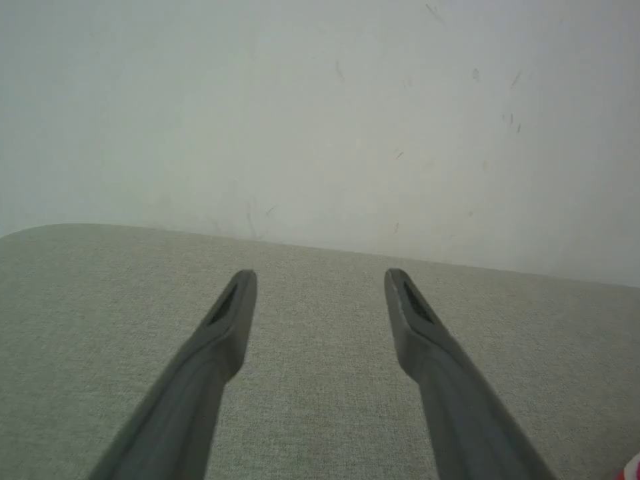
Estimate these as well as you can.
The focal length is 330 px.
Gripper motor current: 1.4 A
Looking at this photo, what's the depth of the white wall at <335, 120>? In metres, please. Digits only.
0.500
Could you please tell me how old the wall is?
Sorry, the photo can't show that.
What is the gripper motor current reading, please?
It is 1.4 A.
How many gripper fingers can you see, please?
There are two gripper fingers in view.
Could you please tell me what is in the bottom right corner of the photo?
It's a small part of a red and white object, mostly cut off by the photo's edge, so I can't tell exactly what it is.
